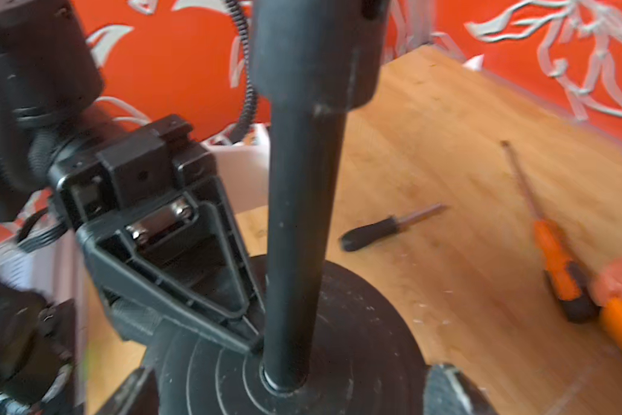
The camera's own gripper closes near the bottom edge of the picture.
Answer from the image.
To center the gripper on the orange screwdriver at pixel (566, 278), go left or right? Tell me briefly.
Right.
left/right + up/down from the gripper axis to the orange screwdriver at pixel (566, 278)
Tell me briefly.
The gripper should go 261 millimeters right and 185 millimeters down.
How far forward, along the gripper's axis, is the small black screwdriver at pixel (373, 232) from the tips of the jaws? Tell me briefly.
About 357 millimeters along the axis.
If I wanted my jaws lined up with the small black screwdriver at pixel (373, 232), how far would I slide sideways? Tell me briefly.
Close to 96 millimeters right.
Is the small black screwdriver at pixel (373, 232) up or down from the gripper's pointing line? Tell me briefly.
Go down.
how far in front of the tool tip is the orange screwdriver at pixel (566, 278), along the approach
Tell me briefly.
About 242 millimeters along the axis.
